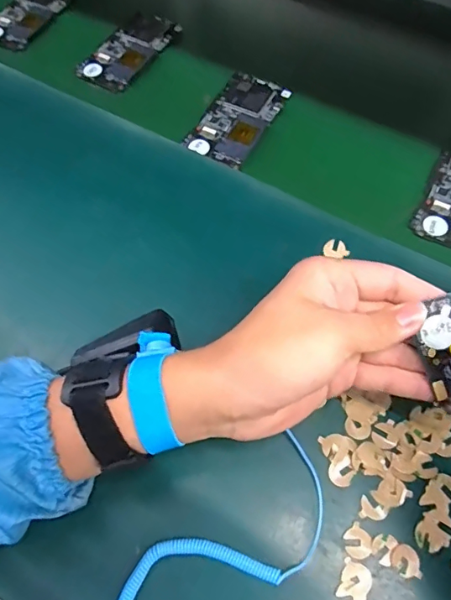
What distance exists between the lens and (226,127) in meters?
0.466

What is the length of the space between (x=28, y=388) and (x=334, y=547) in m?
0.208

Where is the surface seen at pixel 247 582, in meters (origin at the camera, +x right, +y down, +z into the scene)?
(0.013, 0.171, 0.284)

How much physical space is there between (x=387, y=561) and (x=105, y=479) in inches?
7.28

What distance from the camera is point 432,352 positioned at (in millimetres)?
270

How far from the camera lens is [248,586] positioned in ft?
0.931

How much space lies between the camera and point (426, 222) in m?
0.402

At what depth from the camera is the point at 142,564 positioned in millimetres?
289

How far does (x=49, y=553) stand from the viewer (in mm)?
306

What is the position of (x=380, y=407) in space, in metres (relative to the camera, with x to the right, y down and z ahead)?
(0.107, 0.075, 0.326)

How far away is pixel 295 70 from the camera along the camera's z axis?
2.262 feet

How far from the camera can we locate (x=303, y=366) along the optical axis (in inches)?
9.32

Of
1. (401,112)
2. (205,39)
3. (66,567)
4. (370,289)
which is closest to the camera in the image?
(370,289)

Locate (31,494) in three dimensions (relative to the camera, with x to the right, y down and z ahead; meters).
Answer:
(-0.103, 0.104, 0.250)

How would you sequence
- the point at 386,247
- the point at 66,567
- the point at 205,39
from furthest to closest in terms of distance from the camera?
the point at 205,39 > the point at 386,247 > the point at 66,567

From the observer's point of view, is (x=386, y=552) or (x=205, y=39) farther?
(x=205, y=39)

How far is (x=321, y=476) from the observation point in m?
0.309

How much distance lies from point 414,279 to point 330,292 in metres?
0.054

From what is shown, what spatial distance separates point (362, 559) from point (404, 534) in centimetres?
3.1

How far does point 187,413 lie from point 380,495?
5.90 inches

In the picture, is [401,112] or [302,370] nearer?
[302,370]

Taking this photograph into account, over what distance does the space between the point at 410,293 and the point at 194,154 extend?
0.262 m

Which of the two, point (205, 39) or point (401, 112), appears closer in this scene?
point (401, 112)
